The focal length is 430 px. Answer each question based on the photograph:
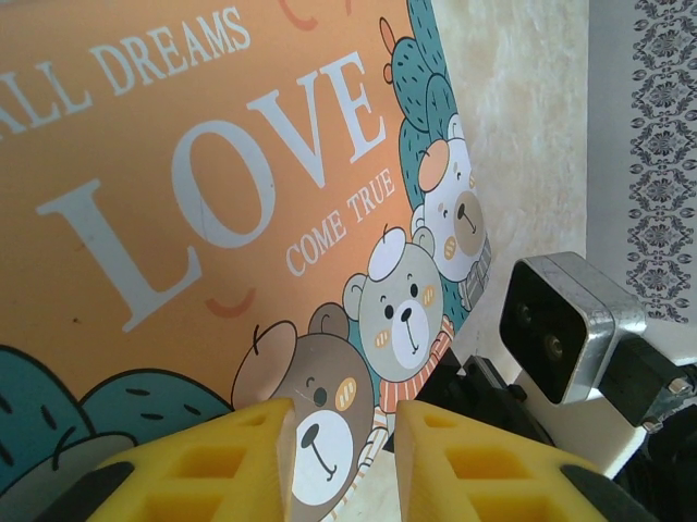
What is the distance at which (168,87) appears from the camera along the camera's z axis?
7.3 centimetres

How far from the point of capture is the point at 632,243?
1.913 ft

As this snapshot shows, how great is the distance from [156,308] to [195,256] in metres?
0.012

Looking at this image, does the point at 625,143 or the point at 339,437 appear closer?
the point at 339,437

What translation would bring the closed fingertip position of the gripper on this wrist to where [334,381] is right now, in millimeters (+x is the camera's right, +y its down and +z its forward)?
(-2, -4, 16)

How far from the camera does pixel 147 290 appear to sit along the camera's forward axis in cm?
7.3

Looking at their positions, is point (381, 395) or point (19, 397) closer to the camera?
point (19, 397)

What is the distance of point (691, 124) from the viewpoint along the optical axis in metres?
0.522

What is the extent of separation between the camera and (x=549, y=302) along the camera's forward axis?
144 millimetres

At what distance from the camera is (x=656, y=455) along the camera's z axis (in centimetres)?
18.2

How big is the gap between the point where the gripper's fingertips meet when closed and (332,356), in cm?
1.9

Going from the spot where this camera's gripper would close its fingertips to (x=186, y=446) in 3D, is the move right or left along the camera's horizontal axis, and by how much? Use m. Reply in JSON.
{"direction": "left", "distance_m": 0.026}

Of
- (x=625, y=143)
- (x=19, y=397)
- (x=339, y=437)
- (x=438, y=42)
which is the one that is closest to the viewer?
(x=19, y=397)

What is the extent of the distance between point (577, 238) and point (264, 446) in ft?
1.829

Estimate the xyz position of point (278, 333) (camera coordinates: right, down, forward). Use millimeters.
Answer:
(-14, 15, 95)

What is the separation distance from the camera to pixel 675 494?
0.174 meters

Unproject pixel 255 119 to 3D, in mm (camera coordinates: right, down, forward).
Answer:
(-17, -30, 87)

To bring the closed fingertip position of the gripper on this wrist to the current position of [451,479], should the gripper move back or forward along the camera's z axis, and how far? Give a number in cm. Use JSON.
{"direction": "back", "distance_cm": 3.3}

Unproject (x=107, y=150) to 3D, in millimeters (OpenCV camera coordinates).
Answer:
(-37, -18, 67)

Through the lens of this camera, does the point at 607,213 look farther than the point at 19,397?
Yes

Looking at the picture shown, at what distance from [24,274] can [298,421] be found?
6.5 cm

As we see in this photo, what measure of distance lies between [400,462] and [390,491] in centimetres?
19.9

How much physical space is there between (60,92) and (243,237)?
0.038 metres

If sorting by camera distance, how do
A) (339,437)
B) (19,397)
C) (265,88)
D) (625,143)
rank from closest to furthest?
(19,397) → (265,88) → (339,437) → (625,143)

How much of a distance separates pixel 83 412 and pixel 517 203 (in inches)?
15.02

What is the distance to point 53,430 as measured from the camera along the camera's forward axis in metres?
0.064

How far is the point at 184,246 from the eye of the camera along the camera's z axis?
7.8 centimetres
